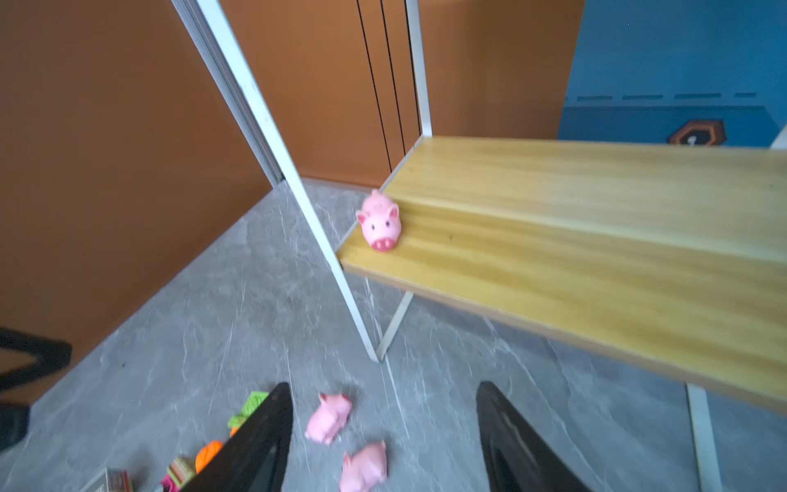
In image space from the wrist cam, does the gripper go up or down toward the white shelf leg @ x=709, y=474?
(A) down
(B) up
A
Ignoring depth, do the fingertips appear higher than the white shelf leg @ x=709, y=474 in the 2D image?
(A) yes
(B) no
A
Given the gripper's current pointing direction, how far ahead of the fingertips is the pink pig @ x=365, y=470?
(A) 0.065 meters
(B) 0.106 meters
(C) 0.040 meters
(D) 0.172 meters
A
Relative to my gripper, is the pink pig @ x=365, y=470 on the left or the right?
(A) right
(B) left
B
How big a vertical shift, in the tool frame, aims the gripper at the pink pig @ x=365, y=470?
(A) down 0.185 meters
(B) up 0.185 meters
A
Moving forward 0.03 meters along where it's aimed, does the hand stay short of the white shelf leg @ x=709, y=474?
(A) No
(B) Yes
B
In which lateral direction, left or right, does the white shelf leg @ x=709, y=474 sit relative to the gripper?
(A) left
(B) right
B
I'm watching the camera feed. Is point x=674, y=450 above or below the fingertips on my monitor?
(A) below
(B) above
A
